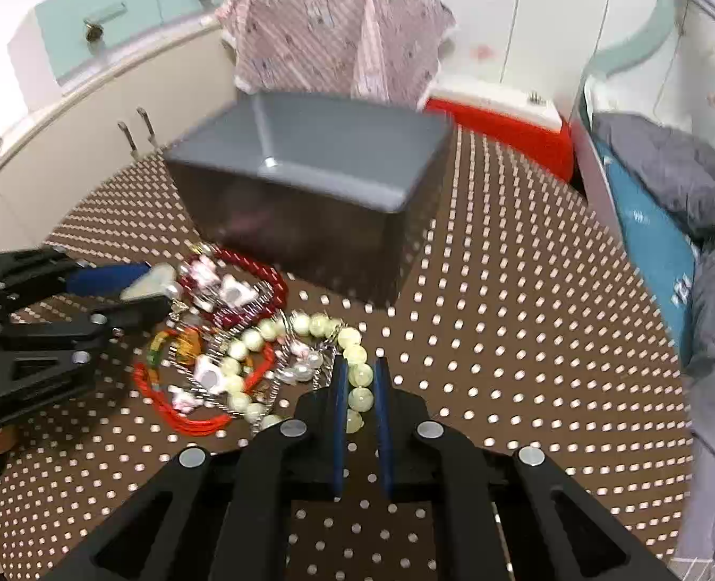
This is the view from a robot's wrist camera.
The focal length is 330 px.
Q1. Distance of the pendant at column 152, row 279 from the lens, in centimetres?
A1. 16.3 centimetres

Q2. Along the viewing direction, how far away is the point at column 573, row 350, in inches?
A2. 5.9 inches

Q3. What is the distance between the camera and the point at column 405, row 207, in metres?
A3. 0.120 metres

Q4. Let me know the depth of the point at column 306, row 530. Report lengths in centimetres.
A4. 10.7 centimetres

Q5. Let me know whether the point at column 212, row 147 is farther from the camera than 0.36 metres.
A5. no

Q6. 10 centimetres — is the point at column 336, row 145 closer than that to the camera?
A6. no

